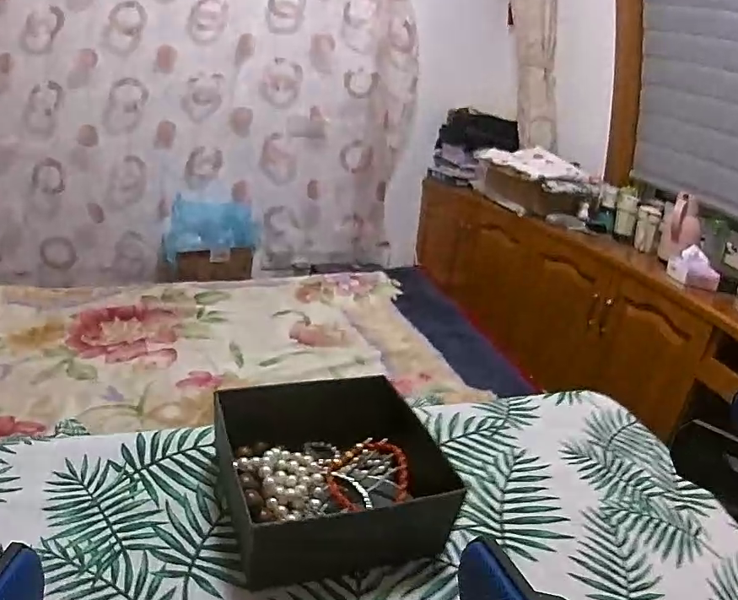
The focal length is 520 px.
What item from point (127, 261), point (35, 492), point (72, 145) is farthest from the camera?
point (127, 261)

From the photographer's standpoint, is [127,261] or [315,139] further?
[315,139]

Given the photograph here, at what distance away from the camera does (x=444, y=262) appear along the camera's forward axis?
2306 mm

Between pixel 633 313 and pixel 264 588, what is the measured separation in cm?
142.9

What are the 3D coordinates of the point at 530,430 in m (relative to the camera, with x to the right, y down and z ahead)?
(0.150, 0.111, 0.446)

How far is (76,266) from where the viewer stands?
1880 mm

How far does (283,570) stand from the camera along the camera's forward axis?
0.250 m

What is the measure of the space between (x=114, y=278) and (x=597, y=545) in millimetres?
2069

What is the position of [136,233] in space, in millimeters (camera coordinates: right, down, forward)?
(-927, -299, 1959)

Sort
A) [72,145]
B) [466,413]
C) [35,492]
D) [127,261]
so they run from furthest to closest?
[127,261] > [72,145] > [466,413] > [35,492]

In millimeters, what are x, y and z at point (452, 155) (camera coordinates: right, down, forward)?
(393, -654, 2278)

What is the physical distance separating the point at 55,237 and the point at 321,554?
6.611ft

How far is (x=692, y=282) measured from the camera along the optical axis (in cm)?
131.1

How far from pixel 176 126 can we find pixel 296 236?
696 millimetres

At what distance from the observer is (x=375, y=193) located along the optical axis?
2.305m

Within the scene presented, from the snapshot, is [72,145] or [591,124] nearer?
[72,145]

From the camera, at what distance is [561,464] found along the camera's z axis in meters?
0.407

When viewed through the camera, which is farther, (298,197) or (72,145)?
(298,197)

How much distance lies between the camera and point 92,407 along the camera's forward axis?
81.7 centimetres

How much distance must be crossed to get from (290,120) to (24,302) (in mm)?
1323

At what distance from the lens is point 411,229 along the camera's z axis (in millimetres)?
2475

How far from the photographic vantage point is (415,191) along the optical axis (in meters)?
2.421

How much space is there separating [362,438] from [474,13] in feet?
7.937
